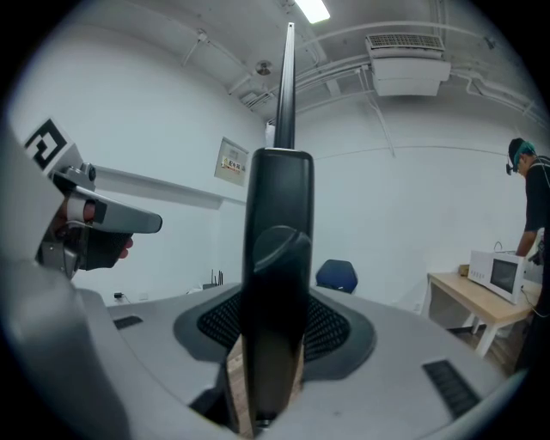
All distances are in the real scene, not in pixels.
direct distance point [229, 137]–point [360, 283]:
8.1 feet
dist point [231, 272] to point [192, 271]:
1.7 feet
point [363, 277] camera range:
4.1 feet
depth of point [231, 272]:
5.4 feet
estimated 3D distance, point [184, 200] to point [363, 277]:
7.2 feet
